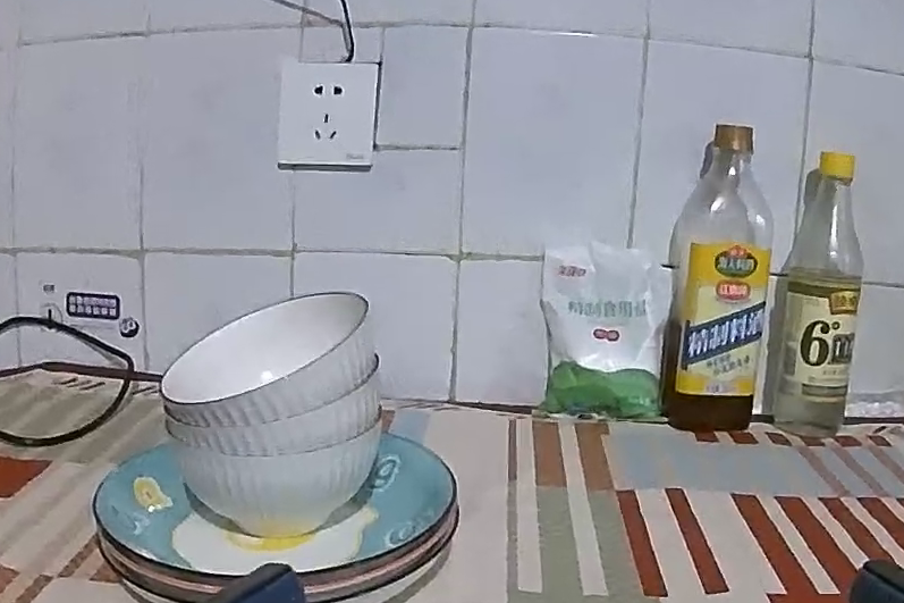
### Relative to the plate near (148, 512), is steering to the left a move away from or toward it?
toward

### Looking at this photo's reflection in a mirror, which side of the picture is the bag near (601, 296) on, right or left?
left

